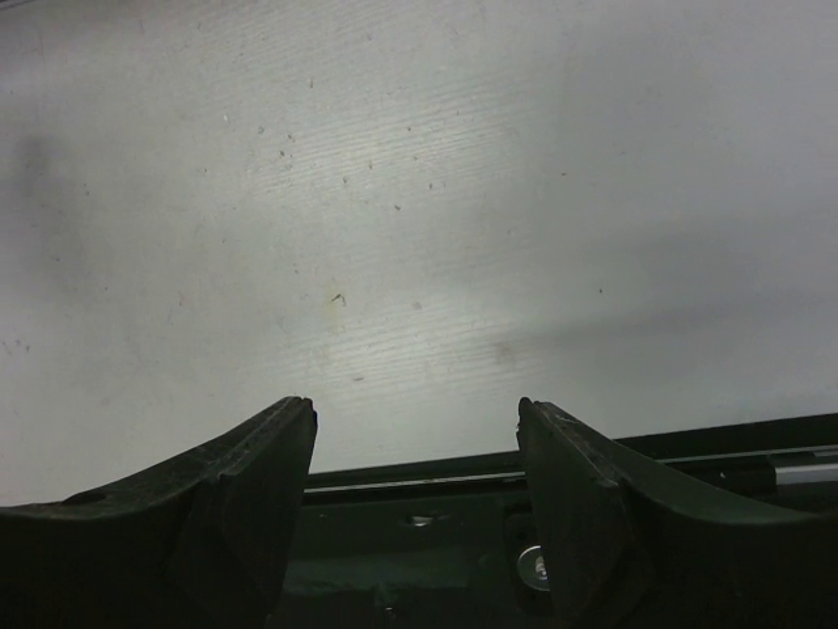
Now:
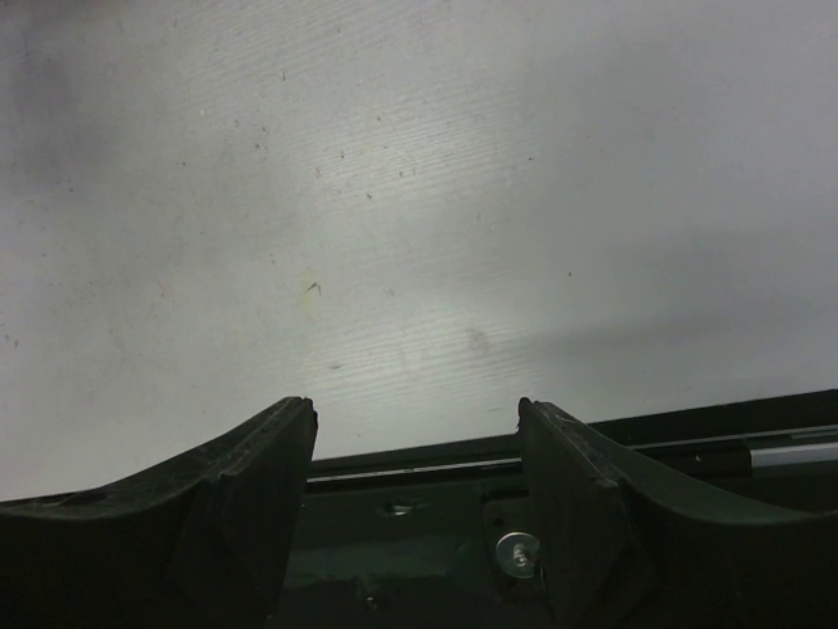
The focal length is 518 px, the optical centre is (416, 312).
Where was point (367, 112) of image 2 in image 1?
[397, 121]
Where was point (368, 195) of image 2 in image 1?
[396, 207]
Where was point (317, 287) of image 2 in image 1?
[341, 298]
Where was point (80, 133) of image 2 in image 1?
[97, 135]
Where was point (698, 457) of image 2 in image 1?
[724, 475]
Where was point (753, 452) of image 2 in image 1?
[778, 470]
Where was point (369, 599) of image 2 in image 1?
[388, 609]
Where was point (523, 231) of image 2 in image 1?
[554, 246]
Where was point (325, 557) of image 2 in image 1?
[343, 567]
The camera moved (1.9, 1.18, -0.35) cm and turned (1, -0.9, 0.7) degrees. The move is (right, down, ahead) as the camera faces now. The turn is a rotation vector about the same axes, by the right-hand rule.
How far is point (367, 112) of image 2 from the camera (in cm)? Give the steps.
Match in image 1: (397, 121)
Lens distortion: small
Corrected for the turn = (397, 121) rotated by (-1, 0.9, -0.7) degrees = (403, 131)
Disparity in x = 403 - 367 = 36 px
Pixels from centre = 403 - 416 = -13 px
Depth = (focal length * move right - pixels from centre * move ahead) / disparity = (518 * 1.9 - (-13) * (-0.35)) / 36 = (984.2 - 4.55) / 36 = 979.65 / 36 = 27.2 cm
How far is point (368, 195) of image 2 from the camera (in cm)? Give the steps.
Match in image 1: (396, 207)
Lens distortion: small
Corrected for the turn = (396, 207) rotated by (-1, 0.9, -0.7) degrees = (403, 217)
Disparity in x = 403 - 368 = 35 px
Pixels from centre = 403 - 416 = -13 px
Depth = (focal length * move right - pixels from centre * move ahead) / disparity = (518 * 1.9 - (-13) * (-0.35)) / 35 = (984.2 - 4.55) / 35 = 979.65 / 35 = 28.0 cm
